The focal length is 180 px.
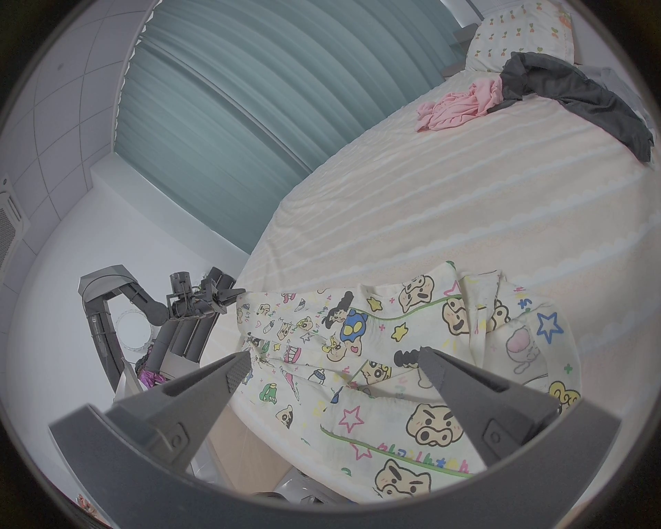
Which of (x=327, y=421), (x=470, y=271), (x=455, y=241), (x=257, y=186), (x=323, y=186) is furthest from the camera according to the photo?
(x=257, y=186)

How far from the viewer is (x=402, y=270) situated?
9.69 inches

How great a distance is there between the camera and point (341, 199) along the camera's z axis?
0.562 m

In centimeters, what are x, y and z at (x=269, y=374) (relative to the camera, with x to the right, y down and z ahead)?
(-11.1, 19.9, 28.5)

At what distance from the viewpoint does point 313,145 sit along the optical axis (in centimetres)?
131.1

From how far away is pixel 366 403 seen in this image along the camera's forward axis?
0.140 metres

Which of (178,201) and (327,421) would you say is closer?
(327,421)

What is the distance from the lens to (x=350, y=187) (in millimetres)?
561

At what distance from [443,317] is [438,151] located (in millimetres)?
399

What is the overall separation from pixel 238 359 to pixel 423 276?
18.5 centimetres

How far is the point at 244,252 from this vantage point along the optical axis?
2.510 meters

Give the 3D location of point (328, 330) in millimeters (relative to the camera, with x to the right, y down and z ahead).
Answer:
(-2, 102, 270)

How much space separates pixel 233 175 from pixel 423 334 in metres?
2.045

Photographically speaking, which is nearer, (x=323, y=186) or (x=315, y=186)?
(x=323, y=186)

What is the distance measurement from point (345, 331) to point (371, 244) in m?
0.178

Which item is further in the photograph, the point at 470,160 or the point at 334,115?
the point at 334,115

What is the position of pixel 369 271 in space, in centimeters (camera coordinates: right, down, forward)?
(6.6, 1.1, 29.3)

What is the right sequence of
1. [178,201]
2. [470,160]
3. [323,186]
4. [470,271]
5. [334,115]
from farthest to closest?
[178,201], [334,115], [323,186], [470,160], [470,271]

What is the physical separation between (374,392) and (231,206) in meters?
2.268

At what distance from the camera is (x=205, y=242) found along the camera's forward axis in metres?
2.112

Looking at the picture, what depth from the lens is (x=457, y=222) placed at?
216 millimetres

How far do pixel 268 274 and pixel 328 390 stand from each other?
0.526 m

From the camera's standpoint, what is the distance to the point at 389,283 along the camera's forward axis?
251 millimetres
